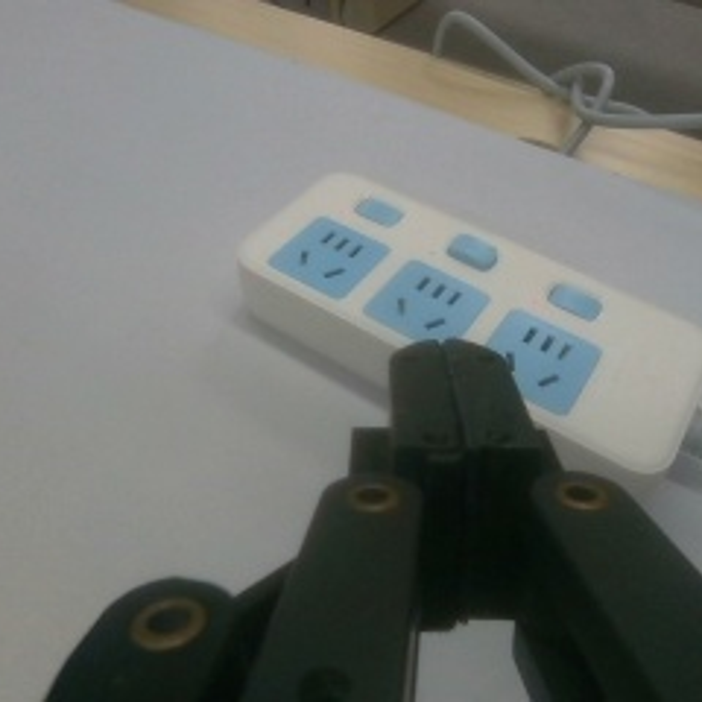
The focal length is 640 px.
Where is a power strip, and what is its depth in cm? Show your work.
Pixel: (370, 273)
Edges: (254, 231), (690, 417)
Size in the image = sqrt((690 - 254)^2 + (417 - 231)^2) = 474 px
True size ≈ 16.5 cm
Distance from the camera = focal length * true size / size in the image = 640 * 16.5 / 474 = 22.3 cm
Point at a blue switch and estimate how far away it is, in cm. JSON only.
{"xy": [574, 299], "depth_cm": 22.7}
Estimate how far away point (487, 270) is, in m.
0.23
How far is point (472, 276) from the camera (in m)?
0.23
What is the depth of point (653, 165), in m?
0.38
